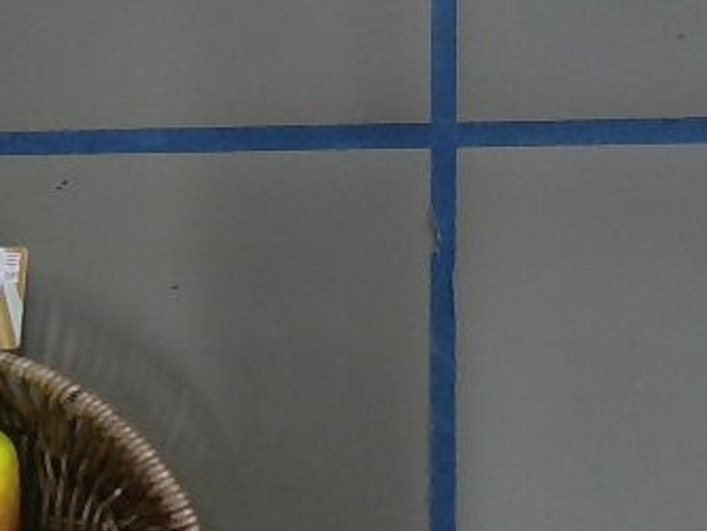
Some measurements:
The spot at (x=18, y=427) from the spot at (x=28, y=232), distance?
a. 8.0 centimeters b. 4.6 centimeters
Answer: a.
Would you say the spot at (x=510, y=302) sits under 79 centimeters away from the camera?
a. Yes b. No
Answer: a.
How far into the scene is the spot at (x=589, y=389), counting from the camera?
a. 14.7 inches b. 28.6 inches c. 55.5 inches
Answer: a.
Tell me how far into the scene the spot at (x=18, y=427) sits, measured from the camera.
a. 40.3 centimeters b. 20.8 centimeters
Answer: a.
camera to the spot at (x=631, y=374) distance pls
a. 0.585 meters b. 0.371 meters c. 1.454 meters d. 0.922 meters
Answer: b.
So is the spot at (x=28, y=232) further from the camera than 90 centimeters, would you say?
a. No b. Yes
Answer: a.
